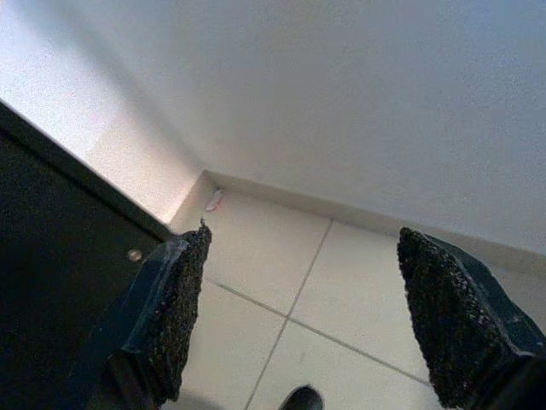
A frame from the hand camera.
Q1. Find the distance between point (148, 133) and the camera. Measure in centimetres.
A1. 86.5 centimeters

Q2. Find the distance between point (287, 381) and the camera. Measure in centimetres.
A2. 73.1 centimeters

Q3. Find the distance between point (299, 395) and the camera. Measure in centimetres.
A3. 67.9 centimeters

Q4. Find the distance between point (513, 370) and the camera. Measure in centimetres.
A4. 6.4 centimeters

